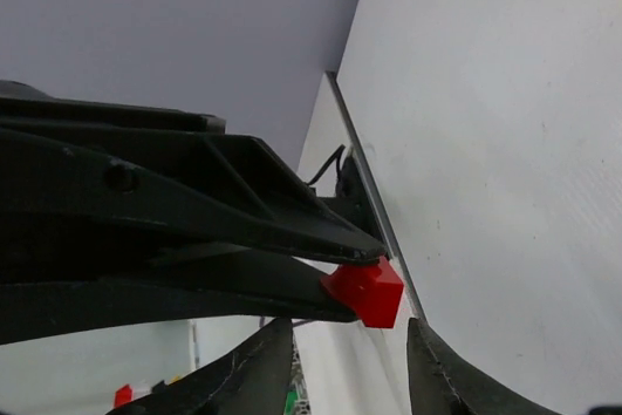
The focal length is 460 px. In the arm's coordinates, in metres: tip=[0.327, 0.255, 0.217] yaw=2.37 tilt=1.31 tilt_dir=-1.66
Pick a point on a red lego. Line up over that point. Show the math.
Red lego: at (374, 288)
Spot straight below the gripper: right of the picture
Offset right in the picture ≈ 0.009 m (as if seen from straight overhead; perspective puts the point's pixel left of the landing spot)
Offset up in the picture ≈ 0.012 m
Picture right, in the arm's axes = (cos(yaw), sin(yaw)) = (cos(2.37), sin(2.37)) = (-0.717, 0.697)
Picture up, in the arm's axes = (-sin(yaw), cos(yaw)) = (-0.697, -0.717)
Move = offset right · picture right + offset up · picture up = 0.009 · (-0.717, 0.697) + 0.012 · (-0.697, -0.717) = (-0.015, -0.002) m
Goal = tip + move = (0.327, 0.255) + (-0.015, -0.002) = (0.312, 0.253) m
Length of the move = √((-0.015)² + (-0.002)²) = 0.015 m
Lined up before the move (within 0.02 m)? 0.015 < 0.02, so yes
